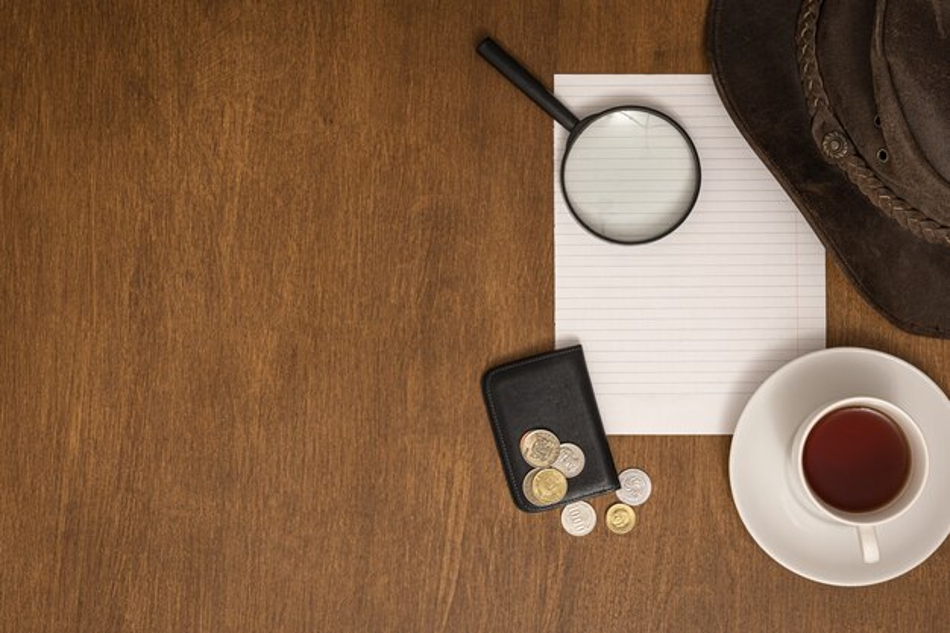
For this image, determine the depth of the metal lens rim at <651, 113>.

Around 909 mm.

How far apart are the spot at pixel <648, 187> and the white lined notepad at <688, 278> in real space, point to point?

Around 63 mm.

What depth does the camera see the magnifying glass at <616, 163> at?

Around 910 mm.

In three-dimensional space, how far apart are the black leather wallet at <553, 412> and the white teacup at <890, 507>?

Around 211 mm.

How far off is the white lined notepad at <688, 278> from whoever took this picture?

Around 923 mm.

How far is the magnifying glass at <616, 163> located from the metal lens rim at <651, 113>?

Around 38 mm.

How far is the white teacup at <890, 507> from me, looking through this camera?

Around 866 mm.

